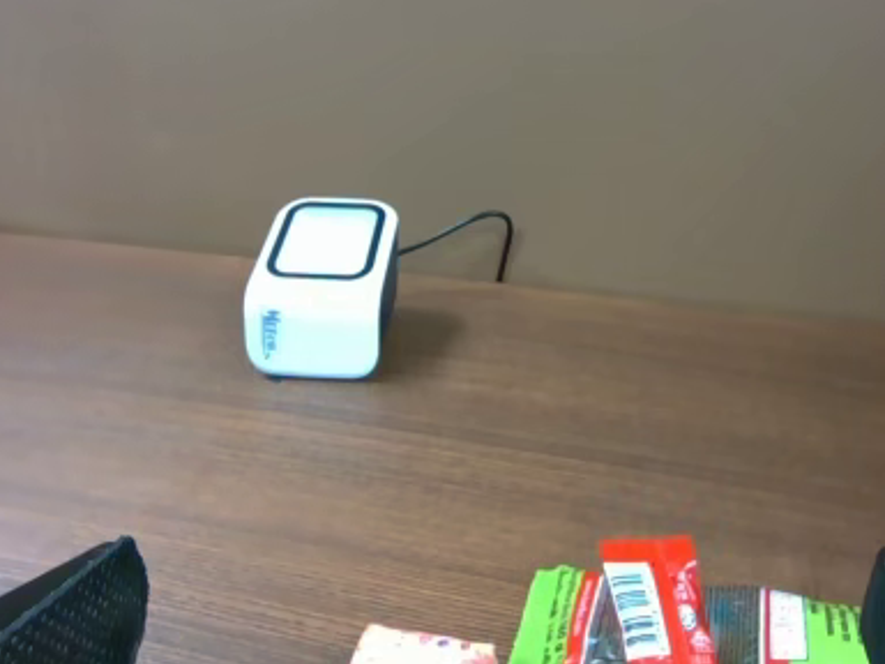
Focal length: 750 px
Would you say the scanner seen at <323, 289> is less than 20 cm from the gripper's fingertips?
no
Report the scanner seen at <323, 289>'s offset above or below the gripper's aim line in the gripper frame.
11.8 cm down
